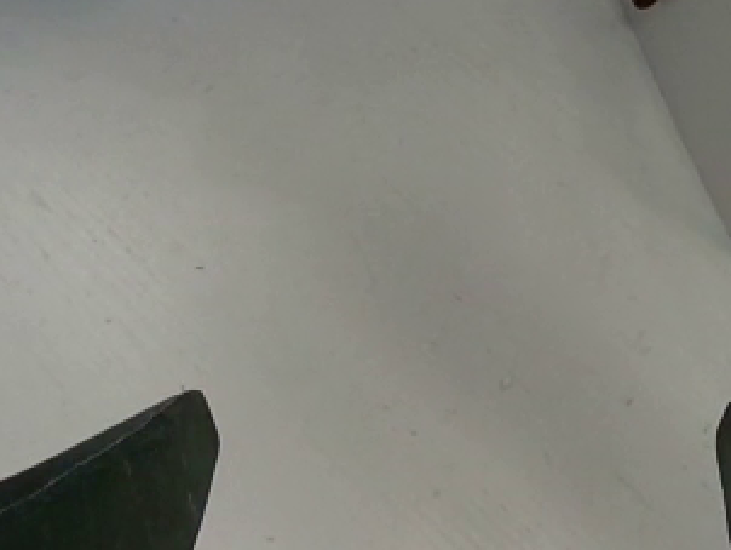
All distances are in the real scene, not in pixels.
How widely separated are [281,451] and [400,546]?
5.5 cm

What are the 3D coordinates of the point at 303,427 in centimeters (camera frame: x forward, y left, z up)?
(35.1, 2.2, -5.6)

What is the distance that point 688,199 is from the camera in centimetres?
38.6

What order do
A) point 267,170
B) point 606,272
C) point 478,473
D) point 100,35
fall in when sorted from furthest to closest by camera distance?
point 100,35, point 267,170, point 606,272, point 478,473

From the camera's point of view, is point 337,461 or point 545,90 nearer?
point 337,461

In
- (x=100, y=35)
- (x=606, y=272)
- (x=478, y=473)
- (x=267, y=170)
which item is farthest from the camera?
(x=100, y=35)

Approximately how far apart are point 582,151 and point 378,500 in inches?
6.71

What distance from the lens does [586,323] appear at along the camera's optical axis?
1.191 feet

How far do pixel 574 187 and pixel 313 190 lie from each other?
0.108 m

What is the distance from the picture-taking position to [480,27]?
0.430 meters

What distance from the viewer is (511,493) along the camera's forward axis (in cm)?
33.5

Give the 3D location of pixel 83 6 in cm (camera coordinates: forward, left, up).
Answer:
(44.3, 12.2, 11.8)

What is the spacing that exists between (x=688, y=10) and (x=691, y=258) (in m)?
0.098

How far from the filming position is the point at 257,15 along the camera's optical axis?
0.437m

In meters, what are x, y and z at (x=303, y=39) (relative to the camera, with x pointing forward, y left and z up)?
(0.430, 0.026, 0.103)

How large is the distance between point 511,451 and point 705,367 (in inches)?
3.29

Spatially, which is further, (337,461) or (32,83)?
(32,83)

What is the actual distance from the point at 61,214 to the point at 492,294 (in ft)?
0.568

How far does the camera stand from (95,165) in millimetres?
405

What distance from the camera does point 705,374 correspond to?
1.151ft

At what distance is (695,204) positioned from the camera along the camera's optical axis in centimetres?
38.5

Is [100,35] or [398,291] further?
[100,35]

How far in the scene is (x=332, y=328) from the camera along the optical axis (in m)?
0.368
